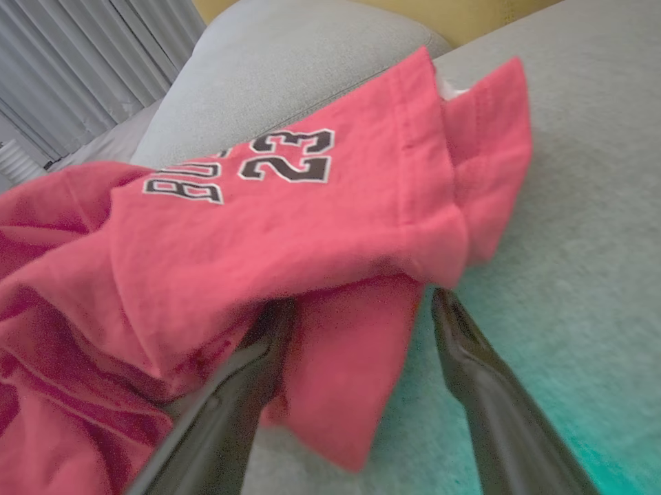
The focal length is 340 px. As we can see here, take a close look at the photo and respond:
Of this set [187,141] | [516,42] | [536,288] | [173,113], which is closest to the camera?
[536,288]

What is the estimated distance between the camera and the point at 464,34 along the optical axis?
0.470 meters

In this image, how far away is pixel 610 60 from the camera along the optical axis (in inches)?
6.86

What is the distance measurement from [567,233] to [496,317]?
42mm

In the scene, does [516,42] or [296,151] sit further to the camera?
[516,42]

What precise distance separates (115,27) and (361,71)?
136.20 inches

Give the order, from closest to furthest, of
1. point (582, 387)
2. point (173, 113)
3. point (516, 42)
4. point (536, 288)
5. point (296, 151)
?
point (582, 387) → point (536, 288) → point (296, 151) → point (516, 42) → point (173, 113)

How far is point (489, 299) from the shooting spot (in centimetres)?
10.8

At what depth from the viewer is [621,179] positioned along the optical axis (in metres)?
0.119

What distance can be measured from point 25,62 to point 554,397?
4.178 metres

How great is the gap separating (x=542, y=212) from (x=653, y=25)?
0.568 feet

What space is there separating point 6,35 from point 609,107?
4145mm

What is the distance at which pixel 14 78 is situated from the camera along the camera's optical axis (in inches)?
119.10

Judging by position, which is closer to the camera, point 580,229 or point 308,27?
point 580,229

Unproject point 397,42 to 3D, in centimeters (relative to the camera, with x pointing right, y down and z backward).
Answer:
(9.2, -28.0, -47.7)

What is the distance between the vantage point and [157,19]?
2.999m

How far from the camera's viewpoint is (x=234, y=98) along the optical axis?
530 mm

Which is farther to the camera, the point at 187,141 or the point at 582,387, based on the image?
the point at 187,141

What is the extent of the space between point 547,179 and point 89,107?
403.6 cm

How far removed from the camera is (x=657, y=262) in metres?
0.093

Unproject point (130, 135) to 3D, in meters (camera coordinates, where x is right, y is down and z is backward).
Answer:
(-1.523, -0.855, -2.769)

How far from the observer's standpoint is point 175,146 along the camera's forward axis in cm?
51.8

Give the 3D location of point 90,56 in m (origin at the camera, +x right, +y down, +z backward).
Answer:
(-2.005, -1.603, -3.052)
